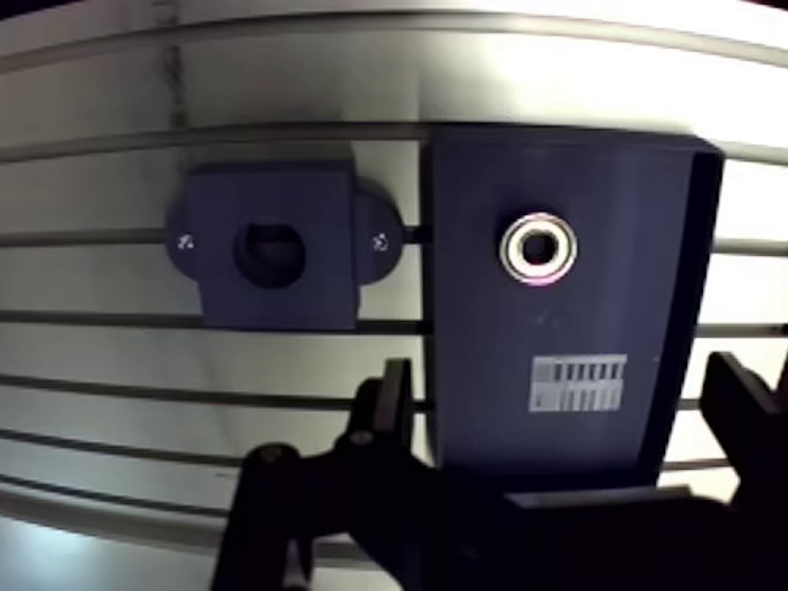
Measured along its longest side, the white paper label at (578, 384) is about 5 cm.
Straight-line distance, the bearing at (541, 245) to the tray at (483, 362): 7 cm.
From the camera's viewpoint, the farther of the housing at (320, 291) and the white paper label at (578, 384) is the white paper label.
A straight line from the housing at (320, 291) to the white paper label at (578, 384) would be 14 cm long.
